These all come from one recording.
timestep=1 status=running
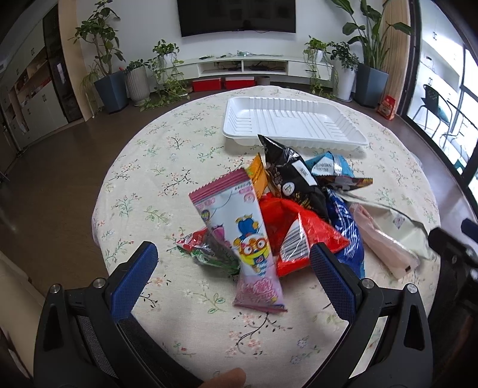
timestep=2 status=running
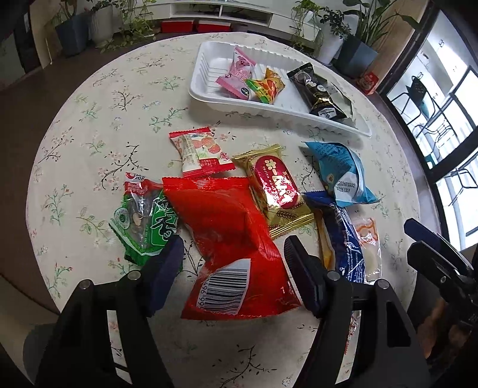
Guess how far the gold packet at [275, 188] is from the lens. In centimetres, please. 15.5 cm
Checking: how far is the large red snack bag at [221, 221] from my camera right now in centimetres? 10.7 cm
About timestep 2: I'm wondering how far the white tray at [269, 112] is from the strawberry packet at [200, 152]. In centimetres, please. 10.0 cm
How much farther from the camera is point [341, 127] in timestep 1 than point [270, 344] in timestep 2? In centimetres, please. 23.8 cm
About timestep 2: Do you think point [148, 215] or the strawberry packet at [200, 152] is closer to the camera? point [148, 215]
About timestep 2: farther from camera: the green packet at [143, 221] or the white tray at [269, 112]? the white tray
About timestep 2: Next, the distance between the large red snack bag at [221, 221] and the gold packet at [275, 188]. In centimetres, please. 6.7 cm
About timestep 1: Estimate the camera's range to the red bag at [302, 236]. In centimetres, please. 13.0 cm
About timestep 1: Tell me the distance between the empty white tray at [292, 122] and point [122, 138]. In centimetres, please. 159.0 cm
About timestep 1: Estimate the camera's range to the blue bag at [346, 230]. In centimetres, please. 15.4 cm
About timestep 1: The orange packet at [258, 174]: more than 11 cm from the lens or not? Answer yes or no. yes
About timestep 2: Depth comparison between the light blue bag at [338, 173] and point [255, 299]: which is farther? the light blue bag at [338, 173]
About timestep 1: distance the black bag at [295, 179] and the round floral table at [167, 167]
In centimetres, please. 20.1 cm
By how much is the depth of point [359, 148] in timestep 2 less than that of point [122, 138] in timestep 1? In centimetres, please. 118.5 cm
